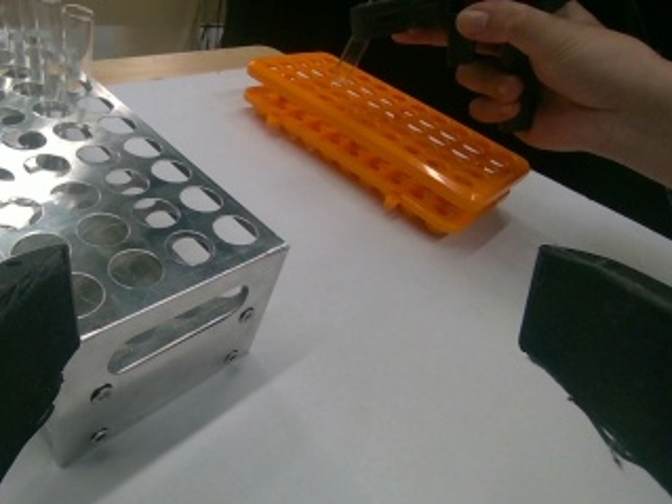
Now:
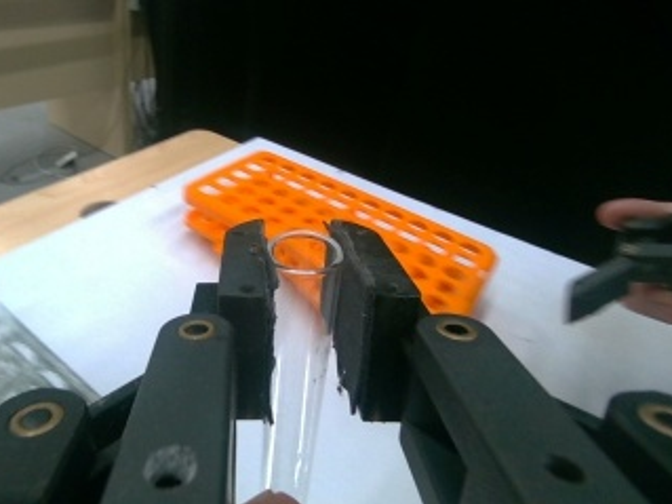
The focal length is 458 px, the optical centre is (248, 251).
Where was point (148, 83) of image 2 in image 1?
[216, 31]
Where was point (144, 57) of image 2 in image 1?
[218, 2]
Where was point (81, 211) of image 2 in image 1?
[150, 78]
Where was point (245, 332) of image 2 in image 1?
on the gripper
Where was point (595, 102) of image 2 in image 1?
hidden
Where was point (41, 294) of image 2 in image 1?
hidden
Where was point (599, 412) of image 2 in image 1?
hidden
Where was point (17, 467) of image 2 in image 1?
on the gripper
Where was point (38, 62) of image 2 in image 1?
out of view
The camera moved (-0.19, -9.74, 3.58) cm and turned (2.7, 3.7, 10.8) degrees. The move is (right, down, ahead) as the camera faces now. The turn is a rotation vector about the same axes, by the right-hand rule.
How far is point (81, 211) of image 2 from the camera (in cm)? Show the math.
In image 1: (150, 78)
Lens distortion: small
Corrected for the turn = (150, 78) rotated by (-2.7, -3.7, -10.8) degrees = (92, 123)
Shift in y = 123 - 211 = -88 px
Pixels from centre = 123 - 251 = -128 px
Depth = (focal length * move down - pixels from centre * move ahead) / shift = (458 * (-9.74) - (-128) * 3.58) / (-88) = (-4460.92 - (-458.24)) / (-88) = -4002.68 / (-88) = 45.5 cm
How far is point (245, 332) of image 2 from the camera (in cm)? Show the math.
In image 1: it moves with the camera, so can't triangulate
Depth: about 8.1 cm
